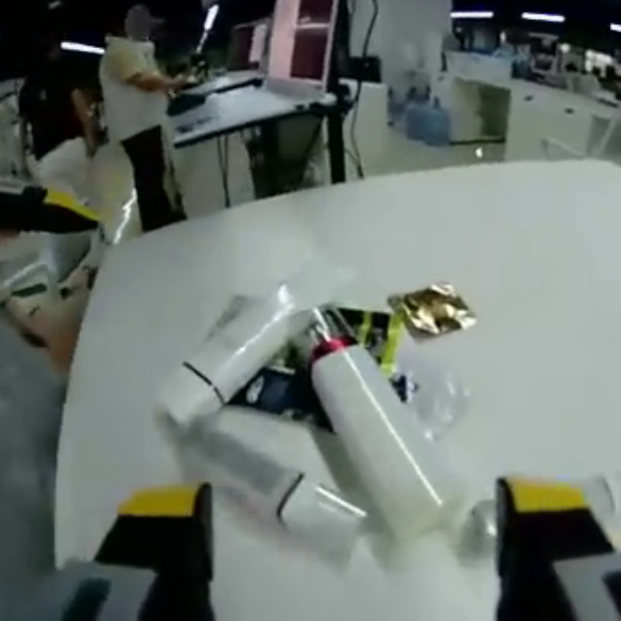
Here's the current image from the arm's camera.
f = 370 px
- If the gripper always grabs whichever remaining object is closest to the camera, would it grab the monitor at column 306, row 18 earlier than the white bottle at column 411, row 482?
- no
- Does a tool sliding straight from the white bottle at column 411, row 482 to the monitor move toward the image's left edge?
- yes
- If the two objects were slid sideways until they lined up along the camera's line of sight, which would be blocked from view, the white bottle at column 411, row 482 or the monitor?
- the monitor
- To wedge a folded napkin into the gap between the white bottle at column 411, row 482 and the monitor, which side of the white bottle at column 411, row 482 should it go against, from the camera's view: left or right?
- left
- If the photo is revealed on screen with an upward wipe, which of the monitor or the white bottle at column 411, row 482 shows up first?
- the white bottle
